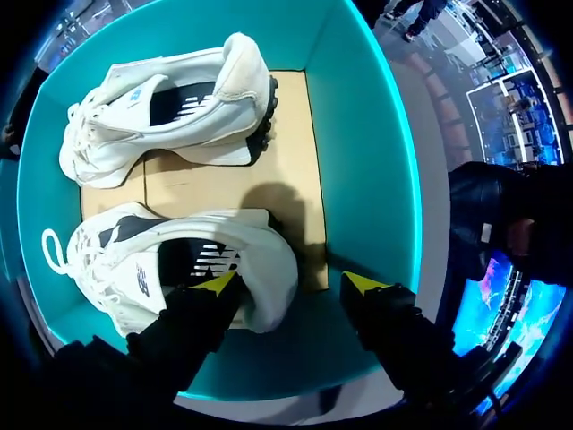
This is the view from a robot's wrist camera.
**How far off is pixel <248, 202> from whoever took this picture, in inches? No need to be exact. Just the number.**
8

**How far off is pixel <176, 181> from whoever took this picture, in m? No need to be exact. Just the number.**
0.19

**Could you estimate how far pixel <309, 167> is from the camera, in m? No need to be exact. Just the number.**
0.21

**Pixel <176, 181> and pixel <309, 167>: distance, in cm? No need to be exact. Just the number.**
15

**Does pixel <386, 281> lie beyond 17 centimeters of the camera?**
no

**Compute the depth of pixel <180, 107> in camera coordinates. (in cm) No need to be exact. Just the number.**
14

